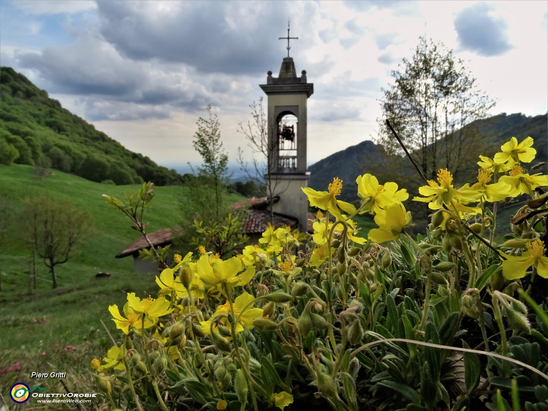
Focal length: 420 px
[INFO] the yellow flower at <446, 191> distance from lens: 16.8 cm.
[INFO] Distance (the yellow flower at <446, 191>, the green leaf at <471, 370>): 6.9 cm.
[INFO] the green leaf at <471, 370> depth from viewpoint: 16.1 cm.
